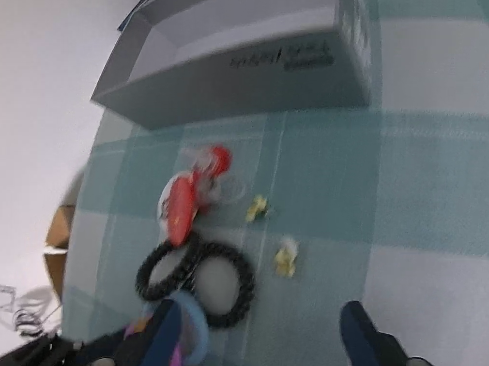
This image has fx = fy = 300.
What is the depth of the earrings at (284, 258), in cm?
15.8
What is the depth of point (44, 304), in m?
0.796
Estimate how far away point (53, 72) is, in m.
0.684
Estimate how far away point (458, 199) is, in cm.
11.5
